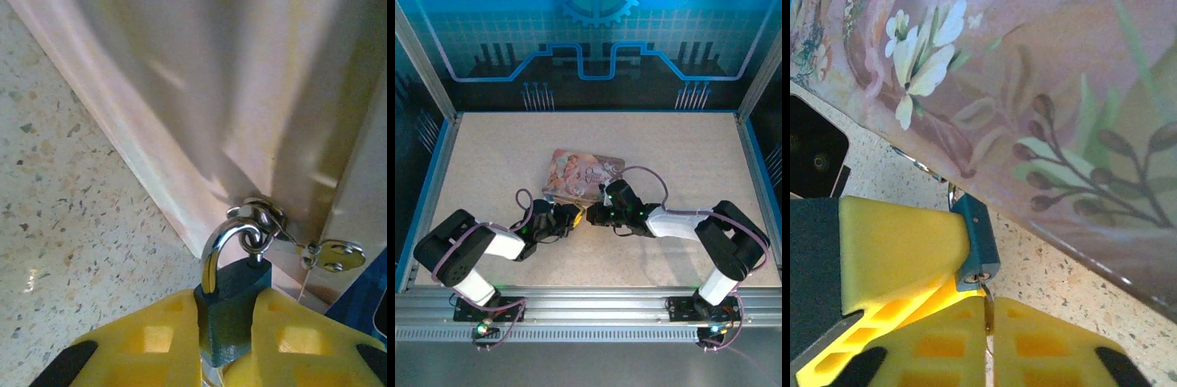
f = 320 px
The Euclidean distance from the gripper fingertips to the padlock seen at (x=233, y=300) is 0.4 inches.
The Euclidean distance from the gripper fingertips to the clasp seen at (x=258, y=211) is 1.2 inches.
